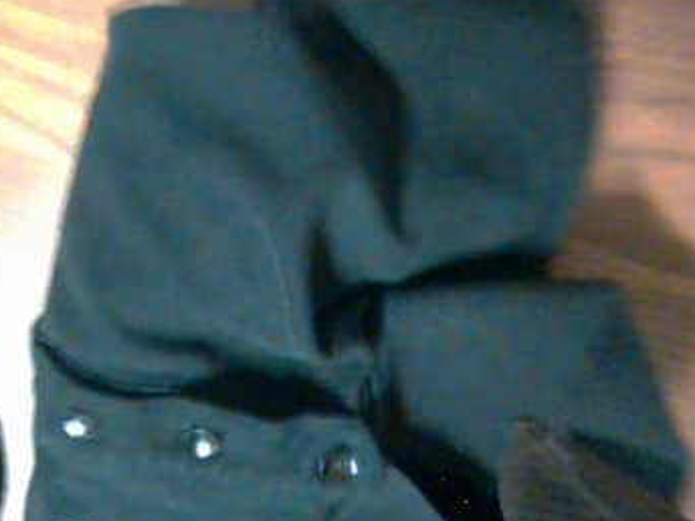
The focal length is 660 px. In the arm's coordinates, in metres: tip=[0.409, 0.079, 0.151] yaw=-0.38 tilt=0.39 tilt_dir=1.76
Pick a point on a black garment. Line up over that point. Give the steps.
Black garment: at (308, 307)
Going straight down, the gripper lands at: (330, 312)
Error right in the image ≈ -0.006 m
Error up in the image ≈ 0.003 m
Image right, in the arm's axes = (cos(yaw), sin(yaw)) = (cos(-0.38), sin(-0.38)) = (0.929, -0.371)
Image up, in the arm's axes = (-sin(yaw), cos(yaw)) = (0.371, 0.929)
Move = error right * image right + error up * image up = -0.006 * (0.929, -0.371) + 0.003 * (0.371, 0.929) = (-0.004, 0.005) m
New position = tip + move = (0.409, 0.079) + (-0.004, 0.005) = (0.405, 0.084) m
Length of the move = sqrt((-0.004)^2 + 0.005^2) = 0.006 m
Lined up to begin with (within 0.02 m)? 0.006 < 0.02, so yes
